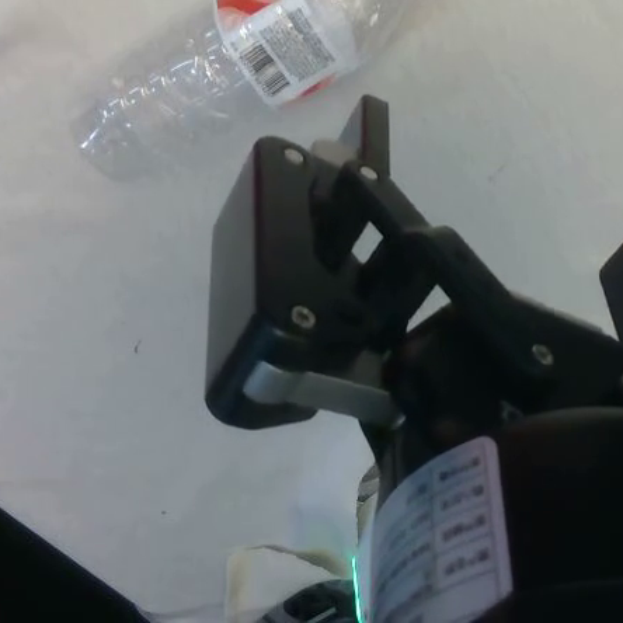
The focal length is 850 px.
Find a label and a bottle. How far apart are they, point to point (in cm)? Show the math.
Label: pixel (274, 37), depth: about 42.9 cm
Bottle: pixel (310, 13), depth: about 42.2 cm
Difference across the image: about 2.1 cm
Depth difference = 42.9 - 42.2 = 0.7 cm
Total distance = sqrt(difference across the image^2 + depth difference^2) = sqrt(2.1^2 + 0.7^2) = 2.2 cm
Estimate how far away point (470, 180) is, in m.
0.564
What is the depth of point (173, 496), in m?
0.772
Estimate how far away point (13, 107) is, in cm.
51.3
